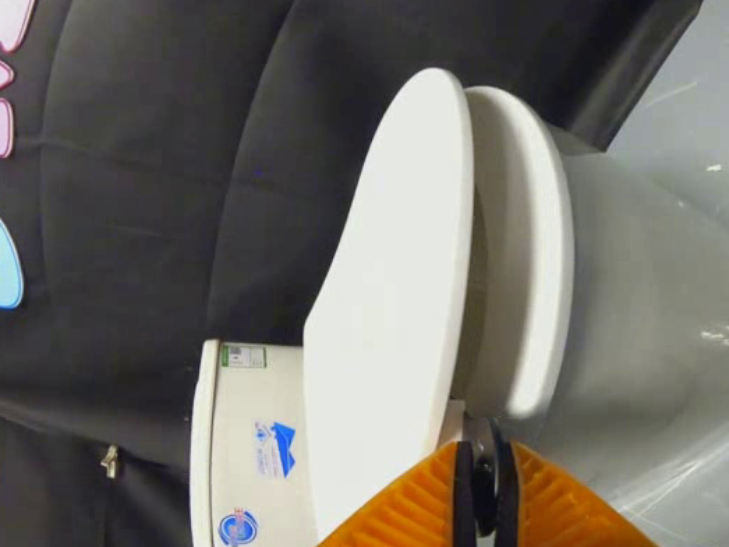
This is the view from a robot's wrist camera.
Is the point at (643, 67) or the tank the nearer one? Answer: the tank
Is a black cloth wall visible? Yes or no? Answer: yes
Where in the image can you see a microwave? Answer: This photo doesn't show any microwave.
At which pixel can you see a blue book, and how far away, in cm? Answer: I'd need a view that shows the blue book, and this one doesn't.
